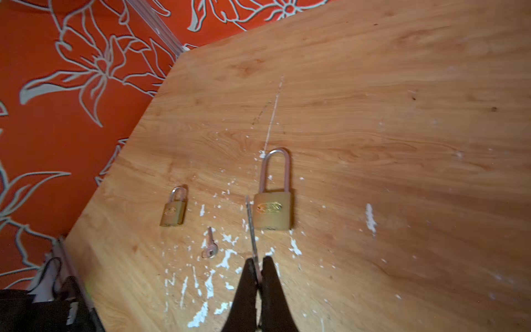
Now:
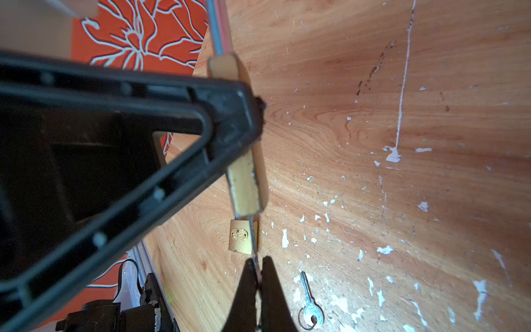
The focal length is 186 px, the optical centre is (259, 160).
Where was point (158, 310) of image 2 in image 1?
[74, 303]
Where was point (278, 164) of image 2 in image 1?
[206, 164]
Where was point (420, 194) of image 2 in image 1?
[270, 172]
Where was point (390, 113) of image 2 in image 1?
[264, 134]
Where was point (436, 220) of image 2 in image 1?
[273, 182]
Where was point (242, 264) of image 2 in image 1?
[169, 235]
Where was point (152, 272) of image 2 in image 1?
[72, 275]
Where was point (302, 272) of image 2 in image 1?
[209, 227]
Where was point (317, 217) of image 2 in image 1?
[223, 192]
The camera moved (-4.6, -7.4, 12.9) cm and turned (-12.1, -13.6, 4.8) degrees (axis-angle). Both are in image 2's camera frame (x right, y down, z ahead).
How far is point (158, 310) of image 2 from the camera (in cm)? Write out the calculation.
Same point in image 1: (74, 303)
Lens distortion: small, but non-square pixels can throw off triangulation
Estimated depth ≈ 36.5 cm
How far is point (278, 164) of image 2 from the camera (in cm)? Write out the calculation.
Same point in image 1: (206, 164)
Lens distortion: small
Without the rotation = (206, 164) rotated by (12.1, 13.6, -4.8) degrees = (250, 127)
Disparity in y = 127 - 164 = -37 px
Pixels from centre = 127 - 160 = -33 px
Depth = (focal length · move down - pixels from centre · move ahead) / disparity = (186 · (-7.4) - (-33) · 12.9) / (-37) = (-1376.4 - (-425.7)) / (-37) = -950.7 / (-37) = 25.7 cm
